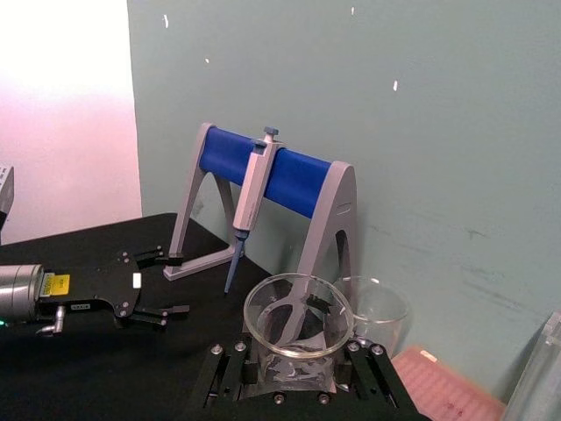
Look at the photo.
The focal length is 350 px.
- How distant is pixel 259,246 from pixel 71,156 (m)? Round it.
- approximately 0.64 metres
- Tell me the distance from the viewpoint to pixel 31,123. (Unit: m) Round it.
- approximately 0.87 metres
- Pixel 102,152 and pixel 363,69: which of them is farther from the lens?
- pixel 102,152
